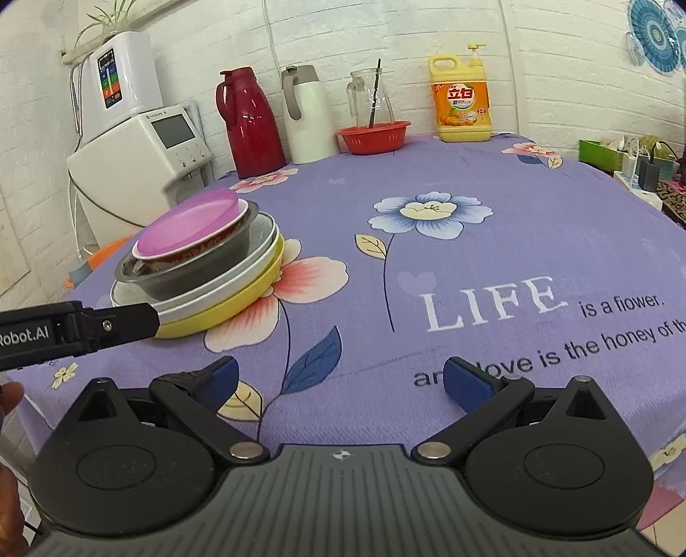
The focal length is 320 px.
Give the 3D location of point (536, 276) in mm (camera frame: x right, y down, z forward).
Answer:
(145, -2, 209)

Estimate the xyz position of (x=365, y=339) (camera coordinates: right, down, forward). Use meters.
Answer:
(0.014, 0.038, 0.195)

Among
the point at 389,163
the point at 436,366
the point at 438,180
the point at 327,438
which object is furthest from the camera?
the point at 389,163

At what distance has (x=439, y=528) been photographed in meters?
0.036

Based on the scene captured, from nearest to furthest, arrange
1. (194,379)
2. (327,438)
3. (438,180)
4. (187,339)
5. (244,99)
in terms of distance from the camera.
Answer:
1. (194,379)
2. (327,438)
3. (187,339)
4. (438,180)
5. (244,99)

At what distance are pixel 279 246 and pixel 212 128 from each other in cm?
82.4

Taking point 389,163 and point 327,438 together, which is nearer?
point 327,438

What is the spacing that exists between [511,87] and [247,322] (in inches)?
36.37

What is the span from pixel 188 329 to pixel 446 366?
0.608ft

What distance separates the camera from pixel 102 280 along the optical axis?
0.378m

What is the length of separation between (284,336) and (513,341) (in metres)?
0.147

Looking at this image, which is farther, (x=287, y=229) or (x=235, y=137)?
(x=235, y=137)

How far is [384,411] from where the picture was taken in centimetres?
14.8

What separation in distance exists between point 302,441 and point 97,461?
11.3 centimetres

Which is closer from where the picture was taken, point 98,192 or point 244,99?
point 244,99

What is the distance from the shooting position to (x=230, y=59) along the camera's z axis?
2.452 ft

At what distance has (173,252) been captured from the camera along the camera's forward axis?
0.208 meters

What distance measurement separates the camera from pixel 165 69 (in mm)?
761

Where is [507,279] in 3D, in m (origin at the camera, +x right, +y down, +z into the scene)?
(0.121, 0.000, 0.214)

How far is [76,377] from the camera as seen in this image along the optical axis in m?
0.203

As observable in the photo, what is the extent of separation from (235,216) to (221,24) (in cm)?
88.9

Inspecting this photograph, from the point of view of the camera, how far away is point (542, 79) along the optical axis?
2.159 ft

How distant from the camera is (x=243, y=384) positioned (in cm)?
18.0
